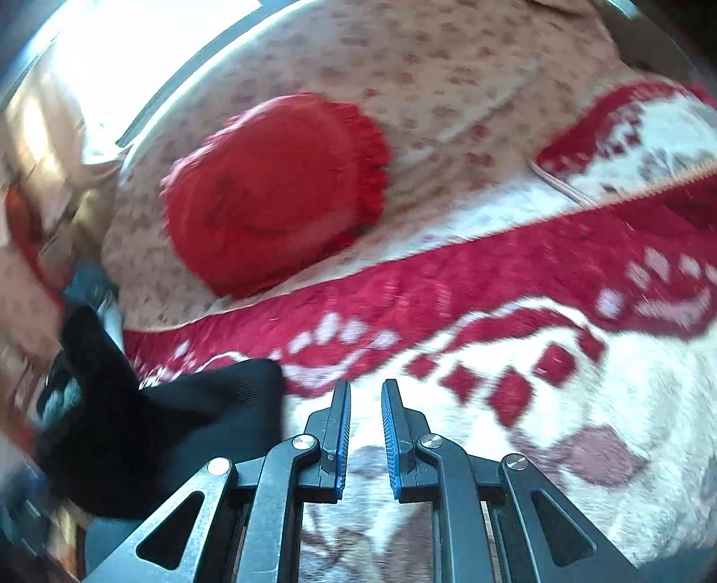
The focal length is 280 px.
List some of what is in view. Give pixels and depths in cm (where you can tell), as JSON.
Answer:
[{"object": "floral-patterned backrest", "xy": [448, 72]}, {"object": "blanket", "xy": [583, 404], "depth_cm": 9.8}, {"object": "red frilled cushion", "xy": [278, 193], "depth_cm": 35.7}]

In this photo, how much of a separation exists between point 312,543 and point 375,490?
0.05m

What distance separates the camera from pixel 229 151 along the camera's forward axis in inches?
13.05

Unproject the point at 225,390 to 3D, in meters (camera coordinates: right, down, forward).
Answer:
(-0.103, 0.056, 0.189)

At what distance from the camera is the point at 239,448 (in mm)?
156

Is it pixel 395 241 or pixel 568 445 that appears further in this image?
pixel 395 241

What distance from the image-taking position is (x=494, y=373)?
5.42 inches

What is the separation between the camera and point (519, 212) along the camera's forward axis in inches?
9.71

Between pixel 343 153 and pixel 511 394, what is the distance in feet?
1.19

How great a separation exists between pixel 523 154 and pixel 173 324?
828 millimetres

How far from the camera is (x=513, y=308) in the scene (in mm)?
154

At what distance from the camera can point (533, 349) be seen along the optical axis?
0.13 m

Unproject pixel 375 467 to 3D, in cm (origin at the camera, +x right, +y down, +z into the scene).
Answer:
(0.9, 8.2, 13.5)

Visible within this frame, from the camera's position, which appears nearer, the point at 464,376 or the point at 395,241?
the point at 464,376

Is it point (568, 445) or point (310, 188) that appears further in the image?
point (310, 188)

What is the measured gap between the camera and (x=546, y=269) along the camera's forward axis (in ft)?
0.51

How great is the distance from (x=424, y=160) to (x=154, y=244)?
0.70 m

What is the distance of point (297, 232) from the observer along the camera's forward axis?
391mm
